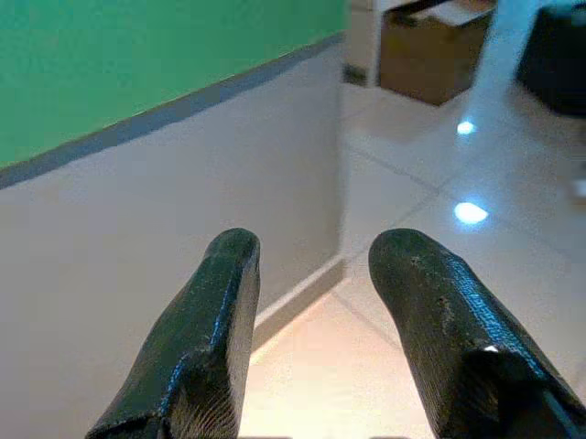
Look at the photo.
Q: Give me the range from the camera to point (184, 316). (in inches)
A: Around 2.6 inches.
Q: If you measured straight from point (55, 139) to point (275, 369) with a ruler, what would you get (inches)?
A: Roughly 25.0 inches.
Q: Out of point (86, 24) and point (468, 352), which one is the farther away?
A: My answer is point (86, 24).
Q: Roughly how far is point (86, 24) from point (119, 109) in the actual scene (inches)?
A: That's roughly 3.2 inches.
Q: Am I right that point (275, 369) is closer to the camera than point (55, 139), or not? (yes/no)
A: no
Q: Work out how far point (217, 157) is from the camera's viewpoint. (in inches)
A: The depth is 20.2 inches.
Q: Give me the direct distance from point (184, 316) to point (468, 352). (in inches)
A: I get 1.9 inches.
